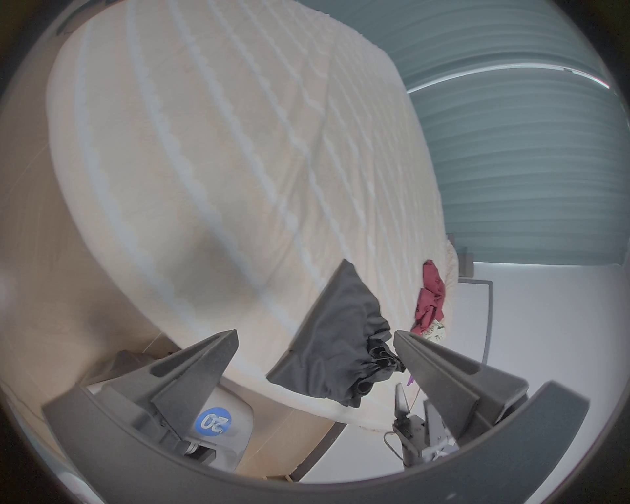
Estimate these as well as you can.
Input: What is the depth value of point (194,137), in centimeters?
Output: roughly 13.0 cm
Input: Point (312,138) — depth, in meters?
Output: roughly 0.231 m
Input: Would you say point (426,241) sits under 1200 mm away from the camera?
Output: yes
